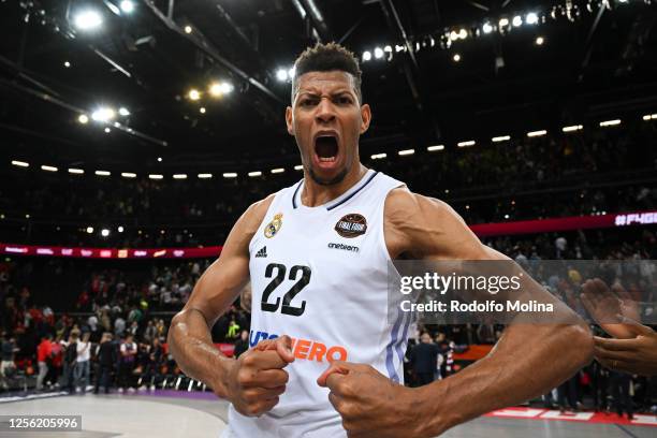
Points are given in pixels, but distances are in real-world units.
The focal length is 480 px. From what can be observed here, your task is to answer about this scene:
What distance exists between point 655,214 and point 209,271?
1845cm

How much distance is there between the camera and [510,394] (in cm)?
131

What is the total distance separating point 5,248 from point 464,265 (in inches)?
1091

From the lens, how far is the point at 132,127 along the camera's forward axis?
24.1 metres

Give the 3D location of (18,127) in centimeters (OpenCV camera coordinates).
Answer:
(-1515, -449, 2361)

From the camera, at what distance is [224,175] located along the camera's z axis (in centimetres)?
2939

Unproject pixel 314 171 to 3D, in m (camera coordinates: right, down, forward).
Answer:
(-0.06, -0.21, 2.10)

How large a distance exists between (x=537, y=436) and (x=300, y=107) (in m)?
7.23

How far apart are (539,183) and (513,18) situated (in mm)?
9603

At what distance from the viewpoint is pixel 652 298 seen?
7.86 ft

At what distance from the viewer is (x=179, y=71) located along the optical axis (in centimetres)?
1706

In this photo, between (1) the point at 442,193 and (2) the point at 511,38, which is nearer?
(2) the point at 511,38

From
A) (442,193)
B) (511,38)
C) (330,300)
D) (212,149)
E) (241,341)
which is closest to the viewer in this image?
(330,300)

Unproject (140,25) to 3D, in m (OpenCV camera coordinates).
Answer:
(-4.86, -5.00, 12.46)

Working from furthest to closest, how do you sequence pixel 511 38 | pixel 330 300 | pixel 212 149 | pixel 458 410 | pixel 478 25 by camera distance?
1. pixel 212 149
2. pixel 511 38
3. pixel 478 25
4. pixel 330 300
5. pixel 458 410

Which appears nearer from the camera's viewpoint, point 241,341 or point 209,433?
point 209,433

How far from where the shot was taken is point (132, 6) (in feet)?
38.5

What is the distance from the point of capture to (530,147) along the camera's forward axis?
22.5 m

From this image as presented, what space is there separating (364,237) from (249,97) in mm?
16665

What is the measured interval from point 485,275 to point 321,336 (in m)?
0.62

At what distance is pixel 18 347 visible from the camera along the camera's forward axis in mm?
16859

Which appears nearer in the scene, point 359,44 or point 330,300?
point 330,300

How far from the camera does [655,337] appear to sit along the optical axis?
90.1 inches
